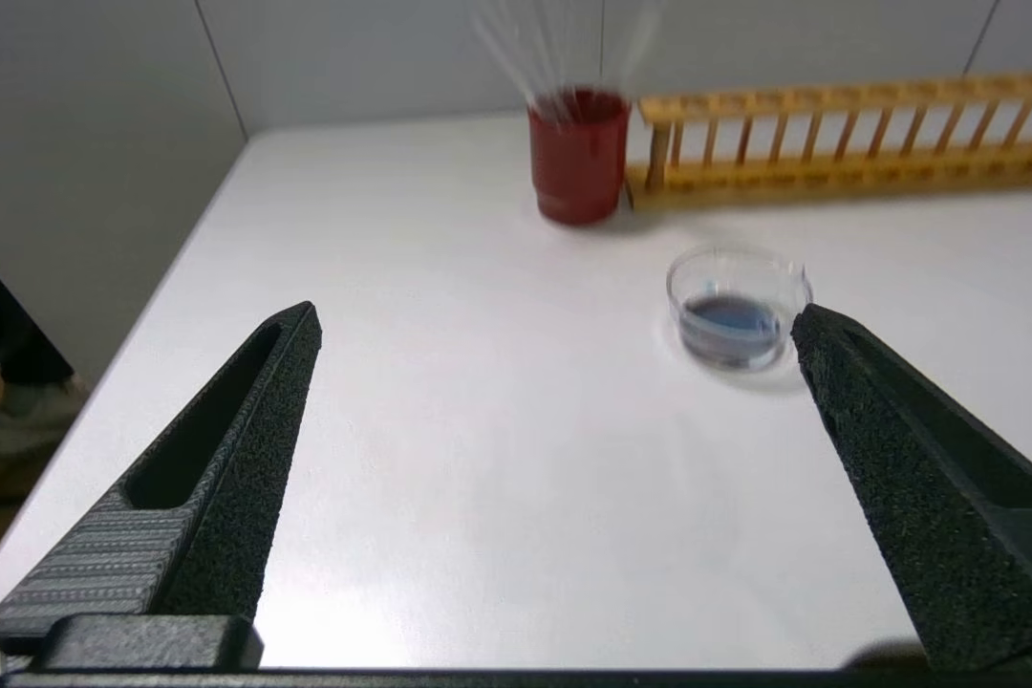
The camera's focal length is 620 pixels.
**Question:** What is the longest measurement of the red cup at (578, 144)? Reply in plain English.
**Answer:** Physically, the red cup at (578, 144) is about 11.1 cm in length.

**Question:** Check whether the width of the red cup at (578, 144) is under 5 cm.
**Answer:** Nope

